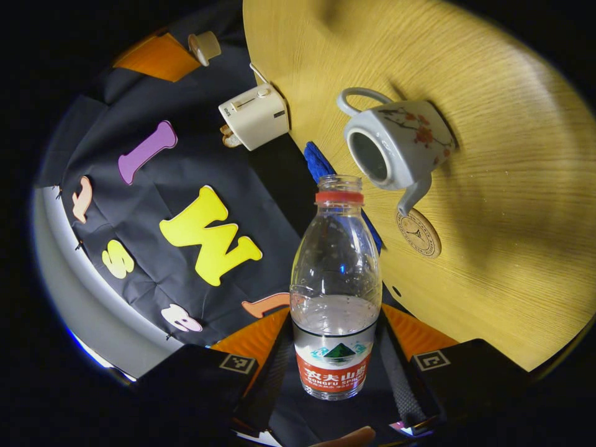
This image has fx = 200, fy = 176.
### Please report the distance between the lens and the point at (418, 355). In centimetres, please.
5.8cm.

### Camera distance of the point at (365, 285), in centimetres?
10.0cm.

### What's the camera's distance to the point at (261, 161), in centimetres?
61.5cm.

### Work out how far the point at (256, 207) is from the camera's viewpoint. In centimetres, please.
64.6cm.

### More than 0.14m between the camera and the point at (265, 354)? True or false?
False.

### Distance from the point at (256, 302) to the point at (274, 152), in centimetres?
64.2cm.

